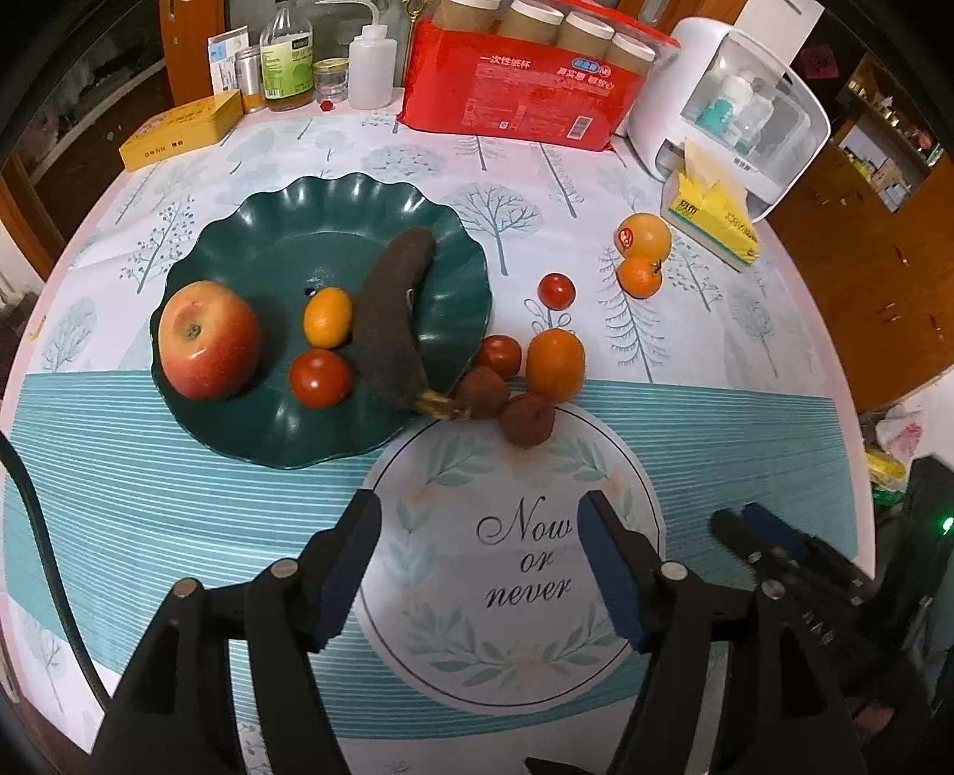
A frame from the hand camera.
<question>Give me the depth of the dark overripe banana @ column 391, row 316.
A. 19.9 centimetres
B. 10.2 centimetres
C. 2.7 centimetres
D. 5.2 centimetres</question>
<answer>A.</answer>
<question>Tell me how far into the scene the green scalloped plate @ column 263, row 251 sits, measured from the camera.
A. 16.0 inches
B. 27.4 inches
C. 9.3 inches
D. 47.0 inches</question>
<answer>C.</answer>
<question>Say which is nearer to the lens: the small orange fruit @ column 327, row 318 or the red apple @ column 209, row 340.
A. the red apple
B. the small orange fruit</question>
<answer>A.</answer>
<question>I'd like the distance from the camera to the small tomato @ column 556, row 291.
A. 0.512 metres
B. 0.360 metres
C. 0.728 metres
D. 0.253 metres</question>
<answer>D.</answer>
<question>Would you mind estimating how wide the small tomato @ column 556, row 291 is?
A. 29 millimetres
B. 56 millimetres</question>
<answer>A.</answer>
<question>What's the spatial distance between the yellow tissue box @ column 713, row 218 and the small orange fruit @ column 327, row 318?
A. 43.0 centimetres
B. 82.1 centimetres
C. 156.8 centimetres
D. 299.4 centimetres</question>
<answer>A.</answer>
